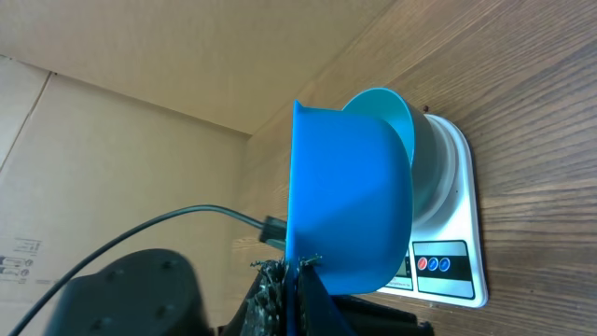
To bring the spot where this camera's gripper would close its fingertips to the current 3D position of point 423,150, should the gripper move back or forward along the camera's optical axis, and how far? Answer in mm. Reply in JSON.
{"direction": "forward", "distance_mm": 191}

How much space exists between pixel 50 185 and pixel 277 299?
0.96m

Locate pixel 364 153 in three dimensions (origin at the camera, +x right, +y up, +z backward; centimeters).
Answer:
(2.4, 0.5, -10.8)

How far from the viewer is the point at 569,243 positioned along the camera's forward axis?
242mm

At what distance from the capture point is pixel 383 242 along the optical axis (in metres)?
0.10

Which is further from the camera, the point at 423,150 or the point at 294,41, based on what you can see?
the point at 294,41

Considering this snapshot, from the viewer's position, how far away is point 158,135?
0.94 meters

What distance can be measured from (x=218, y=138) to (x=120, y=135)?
0.965 feet

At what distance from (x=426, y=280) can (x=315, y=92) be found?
49.8 centimetres

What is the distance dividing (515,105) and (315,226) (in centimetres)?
30.8

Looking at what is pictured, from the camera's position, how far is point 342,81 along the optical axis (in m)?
0.62

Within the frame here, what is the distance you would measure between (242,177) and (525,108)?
2.872ft

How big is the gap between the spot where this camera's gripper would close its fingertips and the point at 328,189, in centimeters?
3.0

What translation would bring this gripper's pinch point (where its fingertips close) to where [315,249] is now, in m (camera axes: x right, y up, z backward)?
(0.006, 0.008, -0.003)

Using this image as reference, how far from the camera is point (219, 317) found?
0.94 m

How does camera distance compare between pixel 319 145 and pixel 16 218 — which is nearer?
pixel 319 145

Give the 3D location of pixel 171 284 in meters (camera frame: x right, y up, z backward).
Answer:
(-0.062, -0.058, -0.148)

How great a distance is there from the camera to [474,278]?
285mm

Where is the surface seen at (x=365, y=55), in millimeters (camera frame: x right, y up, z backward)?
(129, 207, -565)

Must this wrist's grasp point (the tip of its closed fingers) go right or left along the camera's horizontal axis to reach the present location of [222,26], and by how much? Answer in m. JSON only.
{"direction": "left", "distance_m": 0.150}

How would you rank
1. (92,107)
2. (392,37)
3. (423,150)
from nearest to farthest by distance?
(423,150), (392,37), (92,107)

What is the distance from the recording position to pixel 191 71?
759 mm

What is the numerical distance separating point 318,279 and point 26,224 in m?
0.96

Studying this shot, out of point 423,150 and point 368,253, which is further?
point 423,150

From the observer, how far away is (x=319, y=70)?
0.72 metres

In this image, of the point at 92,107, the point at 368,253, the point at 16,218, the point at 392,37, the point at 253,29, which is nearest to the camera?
the point at 368,253

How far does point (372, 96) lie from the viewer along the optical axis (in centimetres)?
35.4
